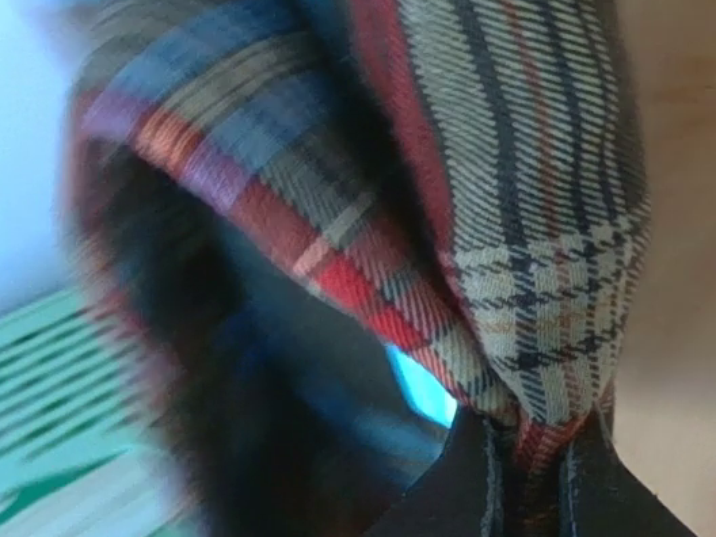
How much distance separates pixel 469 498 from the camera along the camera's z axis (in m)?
0.09

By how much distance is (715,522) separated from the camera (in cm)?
35.8

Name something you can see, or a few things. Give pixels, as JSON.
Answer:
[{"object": "plaid cloth", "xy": [479, 98]}]

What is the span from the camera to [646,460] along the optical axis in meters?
0.38

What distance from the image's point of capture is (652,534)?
0.08m

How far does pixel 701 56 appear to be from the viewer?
280mm

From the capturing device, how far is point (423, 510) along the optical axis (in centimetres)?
8.9

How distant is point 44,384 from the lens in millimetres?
504

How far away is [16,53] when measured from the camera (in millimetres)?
507

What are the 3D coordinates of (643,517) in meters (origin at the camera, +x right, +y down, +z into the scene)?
(0.028, 0.025, 0.084)
